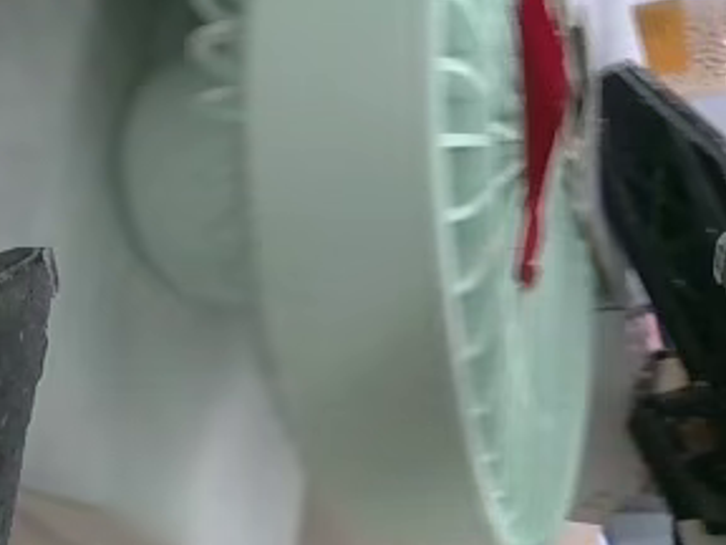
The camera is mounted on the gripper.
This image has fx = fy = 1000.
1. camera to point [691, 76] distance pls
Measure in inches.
The camera is 21.1 in from point [691, 76].
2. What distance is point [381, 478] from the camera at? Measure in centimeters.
Point [381, 478] sits about 12.1 cm away.
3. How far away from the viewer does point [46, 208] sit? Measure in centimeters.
That's 17.2 cm.
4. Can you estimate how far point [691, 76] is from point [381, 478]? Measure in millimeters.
Straight line: 470 mm.
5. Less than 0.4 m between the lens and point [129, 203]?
Yes.
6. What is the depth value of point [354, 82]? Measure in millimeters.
The depth is 108 mm.
